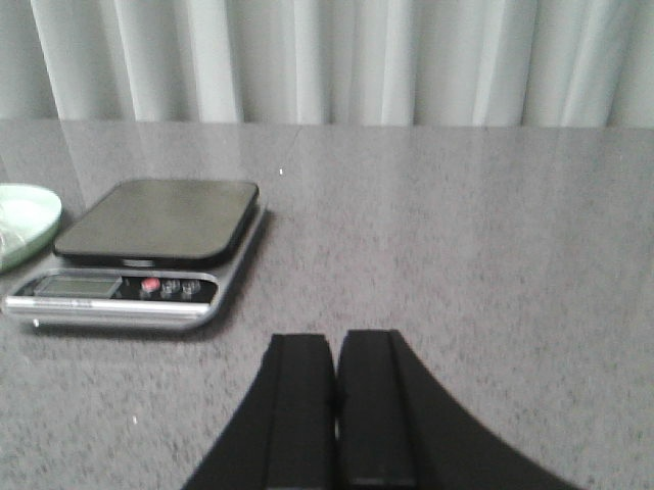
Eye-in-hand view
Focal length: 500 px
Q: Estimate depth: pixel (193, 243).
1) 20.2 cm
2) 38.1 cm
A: 2)
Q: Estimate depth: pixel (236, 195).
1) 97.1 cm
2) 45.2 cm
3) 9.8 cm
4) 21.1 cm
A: 2)
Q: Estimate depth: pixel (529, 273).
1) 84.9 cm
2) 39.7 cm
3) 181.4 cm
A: 2)
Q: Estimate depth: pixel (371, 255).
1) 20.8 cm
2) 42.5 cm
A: 2)
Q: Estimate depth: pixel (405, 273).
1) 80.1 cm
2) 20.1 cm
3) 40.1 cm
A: 3)
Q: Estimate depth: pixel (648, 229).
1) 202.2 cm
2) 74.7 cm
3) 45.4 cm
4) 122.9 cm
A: 3)
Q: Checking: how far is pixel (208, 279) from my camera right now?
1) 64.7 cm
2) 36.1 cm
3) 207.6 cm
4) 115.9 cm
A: 2)
